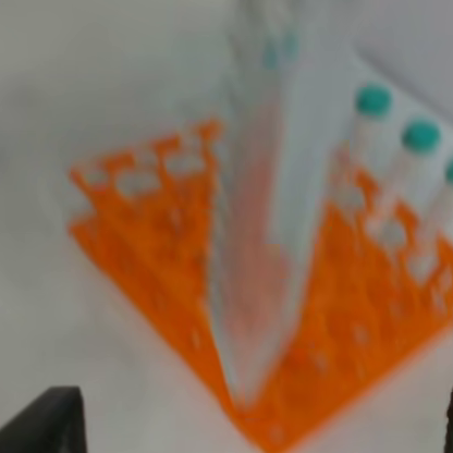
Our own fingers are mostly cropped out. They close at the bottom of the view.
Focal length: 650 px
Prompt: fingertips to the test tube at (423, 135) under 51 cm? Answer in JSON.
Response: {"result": true}

